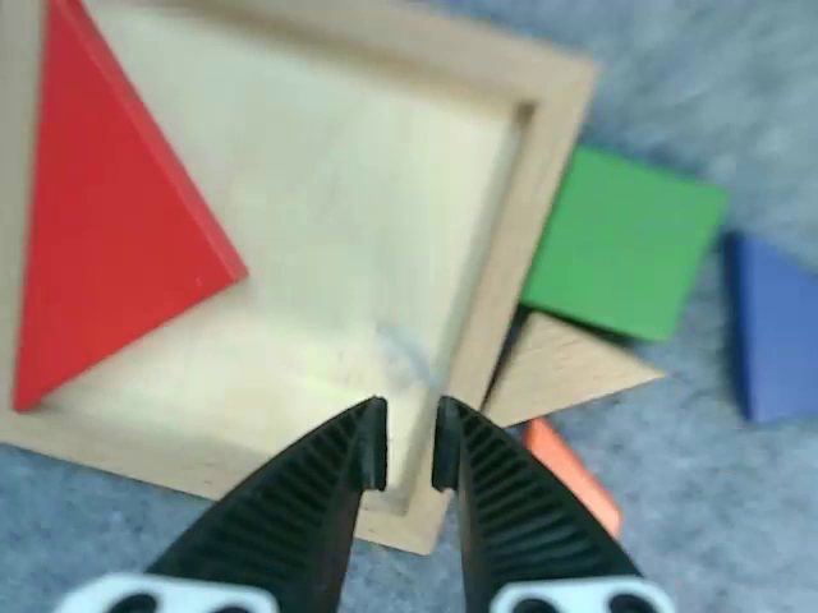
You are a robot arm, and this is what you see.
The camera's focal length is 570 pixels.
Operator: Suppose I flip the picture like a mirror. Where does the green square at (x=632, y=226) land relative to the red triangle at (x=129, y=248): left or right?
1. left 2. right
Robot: 1
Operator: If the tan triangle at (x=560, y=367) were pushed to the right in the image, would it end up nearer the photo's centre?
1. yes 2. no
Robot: 2
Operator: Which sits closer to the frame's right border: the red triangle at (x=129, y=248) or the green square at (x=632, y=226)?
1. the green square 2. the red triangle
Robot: 1
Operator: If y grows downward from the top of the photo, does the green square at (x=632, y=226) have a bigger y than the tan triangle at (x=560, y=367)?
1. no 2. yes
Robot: 1
